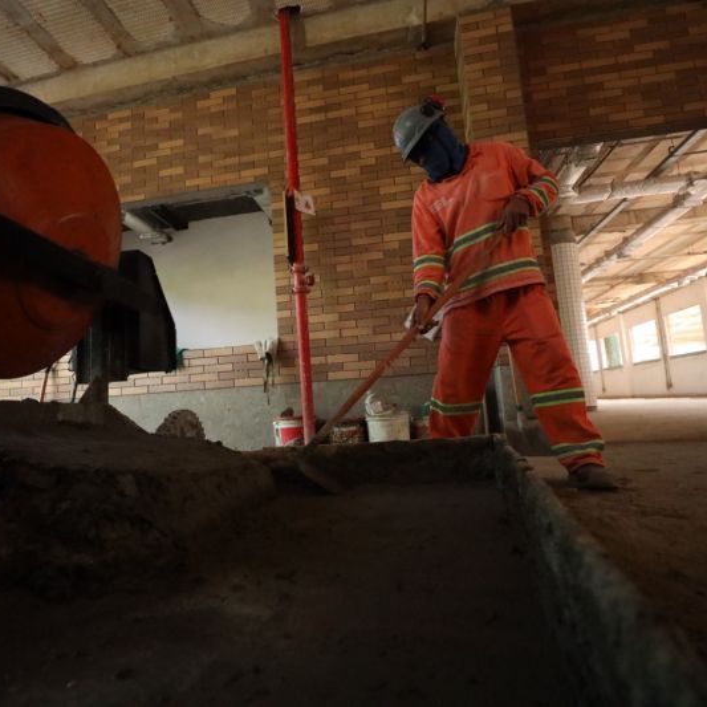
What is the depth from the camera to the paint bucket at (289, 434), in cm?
461.3
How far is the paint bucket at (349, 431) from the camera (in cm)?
446.5
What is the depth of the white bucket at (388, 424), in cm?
435.2
